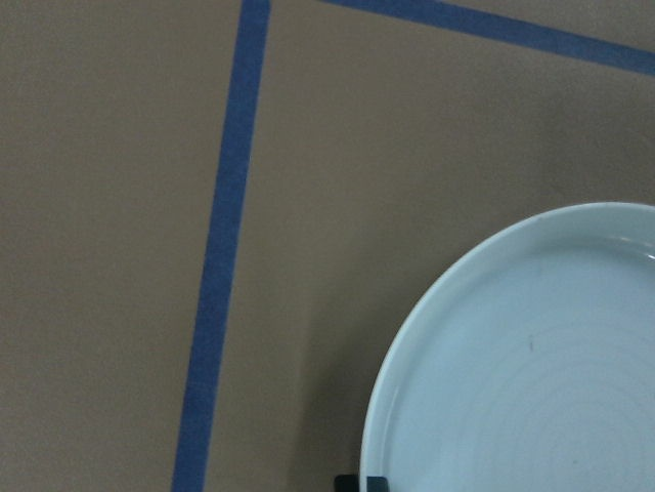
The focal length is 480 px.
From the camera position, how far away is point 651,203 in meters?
0.20

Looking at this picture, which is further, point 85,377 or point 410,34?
point 410,34

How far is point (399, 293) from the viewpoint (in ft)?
0.60

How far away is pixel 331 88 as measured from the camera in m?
0.18

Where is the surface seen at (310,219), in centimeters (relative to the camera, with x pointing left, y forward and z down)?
(0.6, 18.0, -1.3)

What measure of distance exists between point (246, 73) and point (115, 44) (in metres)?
0.05

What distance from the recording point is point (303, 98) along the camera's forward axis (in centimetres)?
18.2

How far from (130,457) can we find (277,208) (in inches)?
3.94

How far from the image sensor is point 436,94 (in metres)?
0.19

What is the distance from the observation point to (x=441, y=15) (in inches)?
7.58

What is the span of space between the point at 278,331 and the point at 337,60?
0.10m

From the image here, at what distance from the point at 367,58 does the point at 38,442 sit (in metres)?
0.18

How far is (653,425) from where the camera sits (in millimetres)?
181

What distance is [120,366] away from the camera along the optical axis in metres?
0.17

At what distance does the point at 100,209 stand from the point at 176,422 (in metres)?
0.08

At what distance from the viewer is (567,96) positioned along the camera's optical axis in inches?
7.85

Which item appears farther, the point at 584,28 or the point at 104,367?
the point at 584,28

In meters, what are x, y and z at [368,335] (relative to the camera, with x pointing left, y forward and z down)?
(-0.016, 0.180, 0.030)

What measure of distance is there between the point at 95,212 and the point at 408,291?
0.12 meters

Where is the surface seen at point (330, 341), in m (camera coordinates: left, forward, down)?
(-0.001, 0.178, 0.032)
